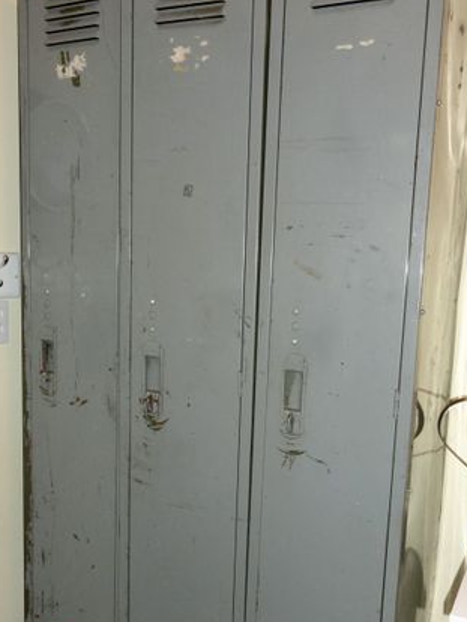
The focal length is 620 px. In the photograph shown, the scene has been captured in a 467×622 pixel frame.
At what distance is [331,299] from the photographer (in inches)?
55.3

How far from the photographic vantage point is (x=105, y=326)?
5.47ft

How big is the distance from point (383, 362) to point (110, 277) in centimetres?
74

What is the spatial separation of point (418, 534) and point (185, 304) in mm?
830

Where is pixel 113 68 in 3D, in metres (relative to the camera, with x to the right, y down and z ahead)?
(-0.31, -0.62, 1.62)

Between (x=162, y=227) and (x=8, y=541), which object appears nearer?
(x=162, y=227)

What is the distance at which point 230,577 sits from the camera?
1.55m

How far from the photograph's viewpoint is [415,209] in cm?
132

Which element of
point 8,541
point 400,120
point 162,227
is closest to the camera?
point 400,120

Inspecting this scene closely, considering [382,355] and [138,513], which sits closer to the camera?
[382,355]

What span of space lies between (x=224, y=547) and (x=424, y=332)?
0.73 m

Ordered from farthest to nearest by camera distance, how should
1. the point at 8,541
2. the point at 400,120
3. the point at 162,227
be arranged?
1. the point at 8,541
2. the point at 162,227
3. the point at 400,120

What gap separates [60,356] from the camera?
68.5 inches

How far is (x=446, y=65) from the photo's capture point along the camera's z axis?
52.9 inches

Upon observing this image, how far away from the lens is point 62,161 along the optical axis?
1.70 meters

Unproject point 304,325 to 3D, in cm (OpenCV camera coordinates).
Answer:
(16, 3, 143)

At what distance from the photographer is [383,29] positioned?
1331 millimetres

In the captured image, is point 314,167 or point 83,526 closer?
point 314,167

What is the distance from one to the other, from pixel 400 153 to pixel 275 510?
2.85 feet

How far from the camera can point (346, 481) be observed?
1416mm

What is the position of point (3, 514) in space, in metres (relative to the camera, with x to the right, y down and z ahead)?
(-0.74, 0.66, 1.99)

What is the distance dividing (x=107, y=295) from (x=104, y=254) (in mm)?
107

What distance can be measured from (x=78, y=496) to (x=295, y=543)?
643 millimetres
